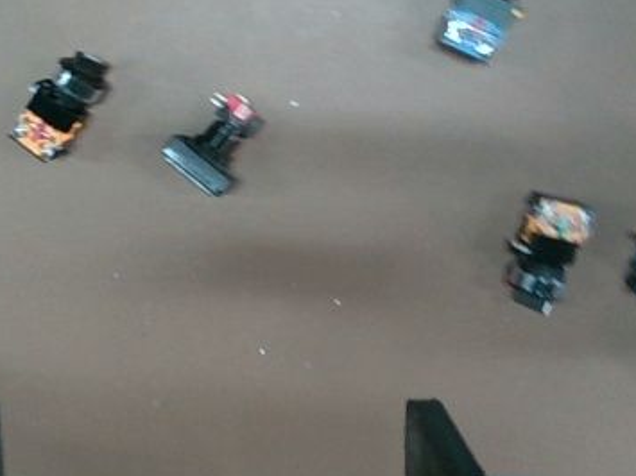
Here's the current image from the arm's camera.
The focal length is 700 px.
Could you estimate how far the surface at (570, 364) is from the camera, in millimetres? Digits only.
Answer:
520
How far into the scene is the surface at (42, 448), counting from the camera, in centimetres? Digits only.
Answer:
54.8
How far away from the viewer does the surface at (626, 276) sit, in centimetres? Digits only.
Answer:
50.2
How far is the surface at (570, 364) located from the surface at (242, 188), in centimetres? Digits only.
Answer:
26.3
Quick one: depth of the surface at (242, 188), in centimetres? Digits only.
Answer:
48.8
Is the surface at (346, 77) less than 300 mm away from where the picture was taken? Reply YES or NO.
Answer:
NO
